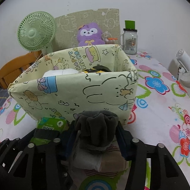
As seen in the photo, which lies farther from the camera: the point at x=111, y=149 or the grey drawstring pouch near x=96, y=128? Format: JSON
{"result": "point at x=111, y=149"}
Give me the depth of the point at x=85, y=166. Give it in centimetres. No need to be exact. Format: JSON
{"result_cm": 9}
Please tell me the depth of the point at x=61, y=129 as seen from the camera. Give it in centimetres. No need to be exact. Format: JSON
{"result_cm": 12}
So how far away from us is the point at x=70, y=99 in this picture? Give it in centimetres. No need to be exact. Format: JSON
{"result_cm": 10}
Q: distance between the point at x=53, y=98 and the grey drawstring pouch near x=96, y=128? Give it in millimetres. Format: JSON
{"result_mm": 63}
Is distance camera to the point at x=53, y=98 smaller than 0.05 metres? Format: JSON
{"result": false}
